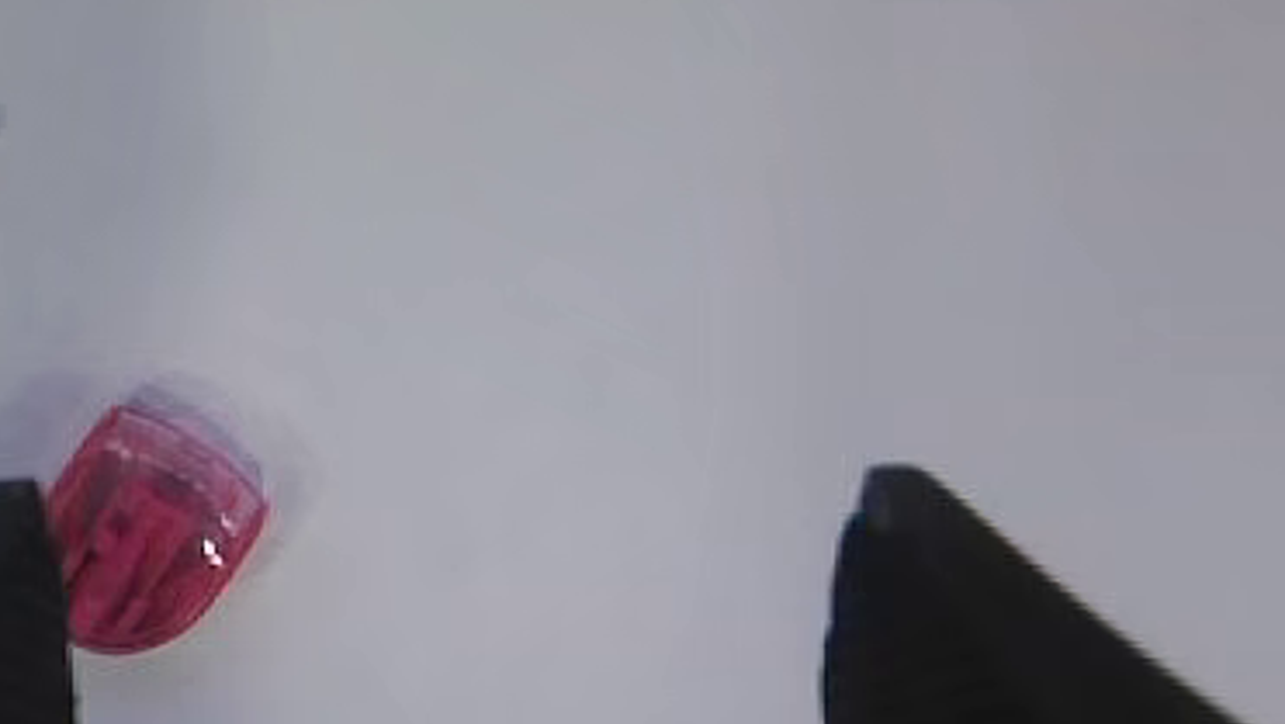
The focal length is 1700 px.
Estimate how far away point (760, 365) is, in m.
0.329
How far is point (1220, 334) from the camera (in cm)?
33.3
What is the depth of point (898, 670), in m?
0.103
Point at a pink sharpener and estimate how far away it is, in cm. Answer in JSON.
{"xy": [157, 524], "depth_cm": 31.1}
